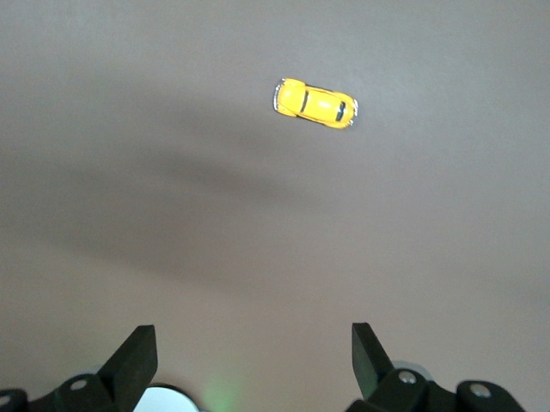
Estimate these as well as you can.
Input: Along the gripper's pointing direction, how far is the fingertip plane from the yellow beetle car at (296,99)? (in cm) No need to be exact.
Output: 28cm
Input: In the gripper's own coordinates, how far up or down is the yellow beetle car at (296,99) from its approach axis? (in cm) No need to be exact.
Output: 17cm up
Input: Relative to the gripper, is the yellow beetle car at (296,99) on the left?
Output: no
